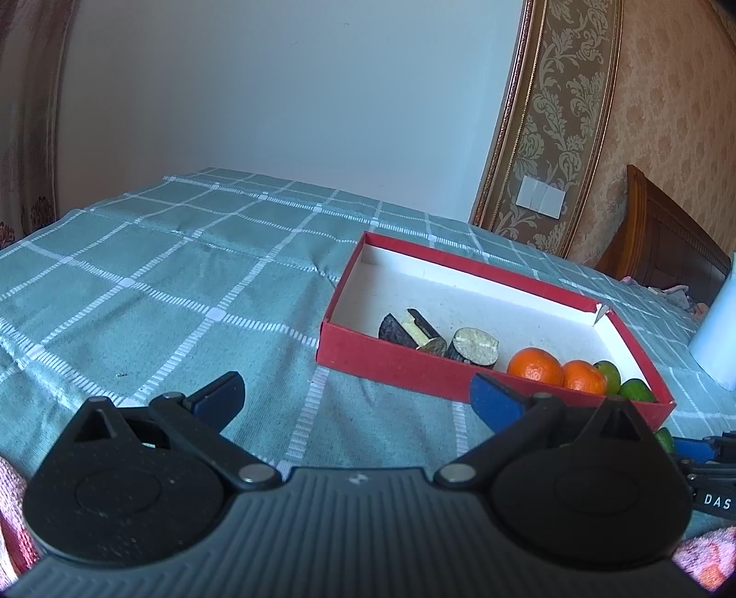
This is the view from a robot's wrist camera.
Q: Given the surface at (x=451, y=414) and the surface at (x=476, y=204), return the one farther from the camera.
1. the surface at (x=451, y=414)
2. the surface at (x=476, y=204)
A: 2.
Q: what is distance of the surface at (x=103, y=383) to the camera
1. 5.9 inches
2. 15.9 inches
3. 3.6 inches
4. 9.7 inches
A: 1.
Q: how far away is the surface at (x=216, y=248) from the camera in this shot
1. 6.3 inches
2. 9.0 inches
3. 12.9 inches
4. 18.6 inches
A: 3.
